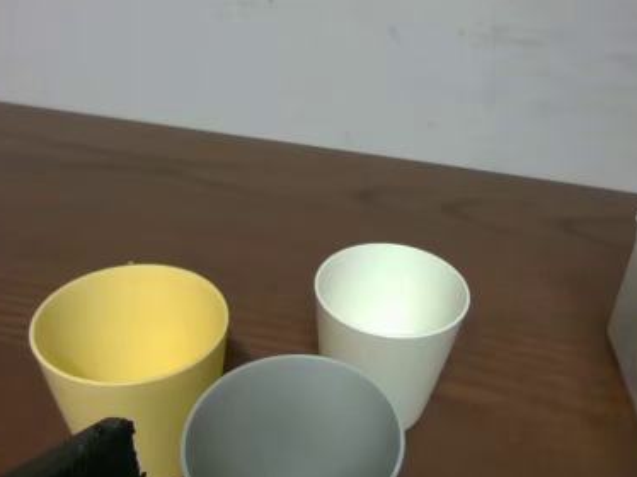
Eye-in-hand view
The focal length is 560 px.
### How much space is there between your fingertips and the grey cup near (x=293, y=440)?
Around 0.161 meters.

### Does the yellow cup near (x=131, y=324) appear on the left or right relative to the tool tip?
Left.

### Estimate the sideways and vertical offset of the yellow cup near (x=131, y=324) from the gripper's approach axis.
0.127 meters to the left and 0.080 meters down.

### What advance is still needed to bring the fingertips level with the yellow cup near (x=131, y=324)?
Around 0.154 meters.

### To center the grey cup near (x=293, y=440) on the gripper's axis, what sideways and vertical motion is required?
0.043 meters to the left and 0.110 meters down.

